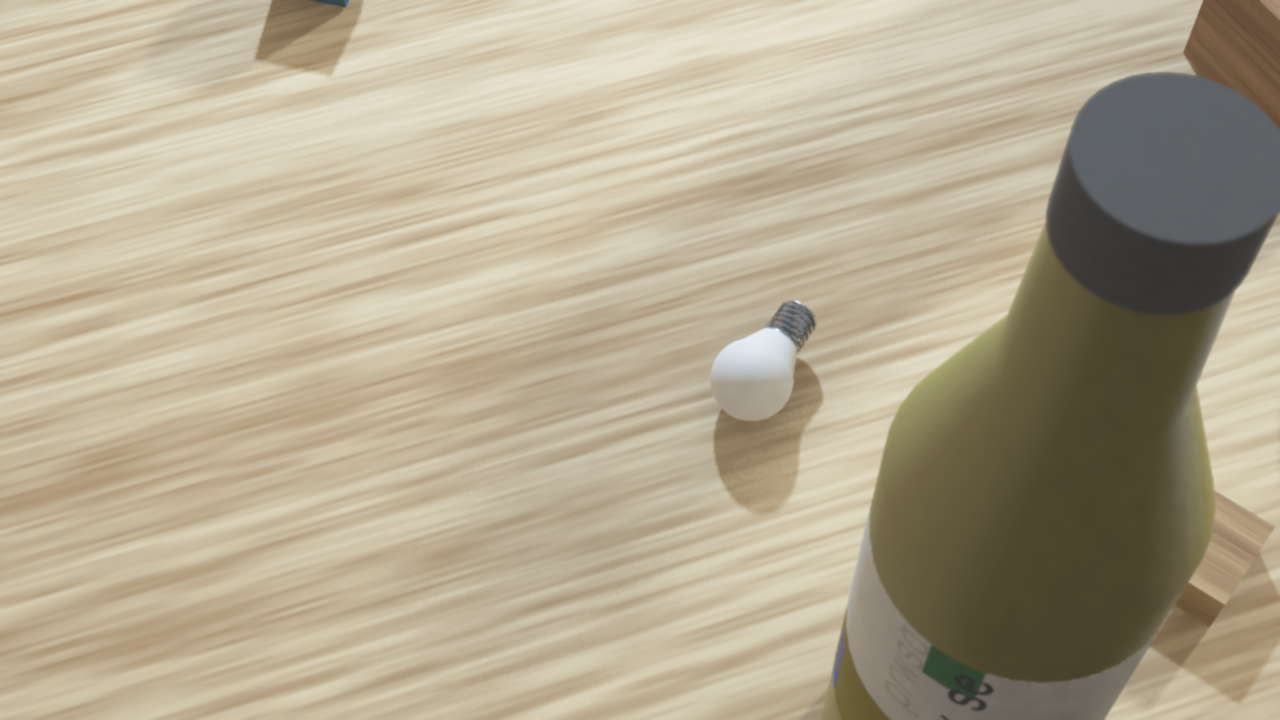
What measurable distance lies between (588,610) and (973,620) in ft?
0.538

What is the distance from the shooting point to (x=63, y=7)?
0.567 metres

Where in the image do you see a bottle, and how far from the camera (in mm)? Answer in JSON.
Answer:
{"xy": [1066, 431], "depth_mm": 274}

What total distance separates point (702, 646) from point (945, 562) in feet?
0.506

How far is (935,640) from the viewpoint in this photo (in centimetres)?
32.2

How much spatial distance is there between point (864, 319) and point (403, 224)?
0.457 feet

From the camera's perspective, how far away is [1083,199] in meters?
0.237

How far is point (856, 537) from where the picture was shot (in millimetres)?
464

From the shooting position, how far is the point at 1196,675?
0.443m

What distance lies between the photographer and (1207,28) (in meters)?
0.539

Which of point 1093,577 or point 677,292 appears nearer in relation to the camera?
point 1093,577

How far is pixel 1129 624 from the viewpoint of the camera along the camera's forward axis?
0.304 meters

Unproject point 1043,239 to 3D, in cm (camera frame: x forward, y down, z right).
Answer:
(25.8, -1.8, 6.0)

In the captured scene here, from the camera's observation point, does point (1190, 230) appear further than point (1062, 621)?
No

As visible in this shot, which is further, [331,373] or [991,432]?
[331,373]

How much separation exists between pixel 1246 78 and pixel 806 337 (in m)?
0.167

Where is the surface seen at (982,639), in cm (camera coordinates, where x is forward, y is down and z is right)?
(31.1, 5.0, 6.1)

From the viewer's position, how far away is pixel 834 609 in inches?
17.85
